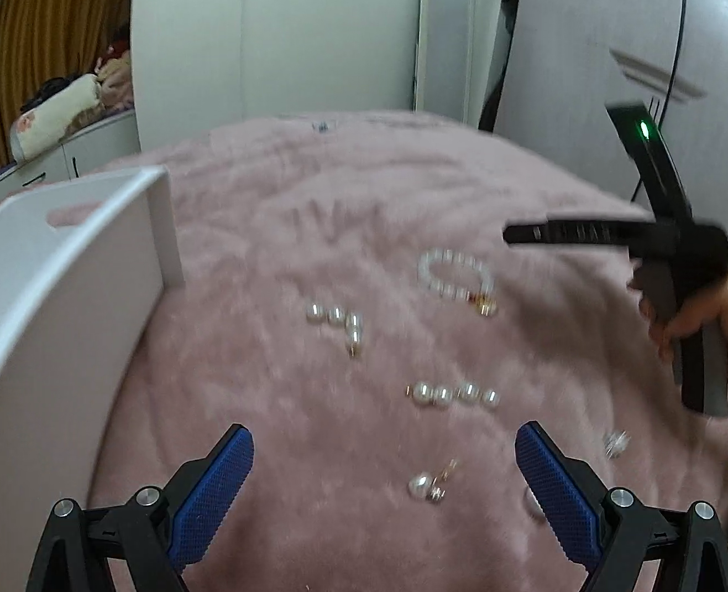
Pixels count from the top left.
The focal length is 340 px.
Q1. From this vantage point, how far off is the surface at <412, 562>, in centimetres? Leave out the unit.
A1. 11.8

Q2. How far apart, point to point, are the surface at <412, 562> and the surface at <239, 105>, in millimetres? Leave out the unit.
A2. 1332

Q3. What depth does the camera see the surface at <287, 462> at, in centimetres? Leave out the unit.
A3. 15.0

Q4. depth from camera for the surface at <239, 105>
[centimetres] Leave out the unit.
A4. 104.8

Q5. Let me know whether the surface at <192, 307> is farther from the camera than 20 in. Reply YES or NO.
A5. NO

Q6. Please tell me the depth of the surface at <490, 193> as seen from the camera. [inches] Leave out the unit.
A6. 16.3

